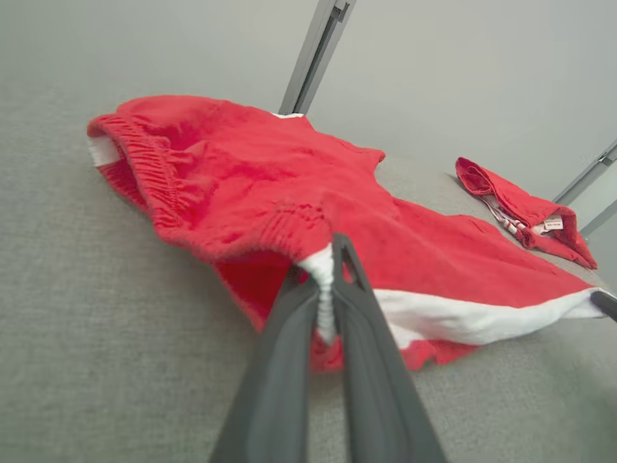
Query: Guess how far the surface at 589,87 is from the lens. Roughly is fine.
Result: about 31 inches
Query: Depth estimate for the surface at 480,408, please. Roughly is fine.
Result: about 8 inches
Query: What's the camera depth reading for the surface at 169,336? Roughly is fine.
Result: about 6 inches
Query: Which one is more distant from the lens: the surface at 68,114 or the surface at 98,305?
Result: the surface at 68,114
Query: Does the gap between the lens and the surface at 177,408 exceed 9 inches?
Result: no
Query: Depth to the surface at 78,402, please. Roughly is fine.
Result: about 5 inches
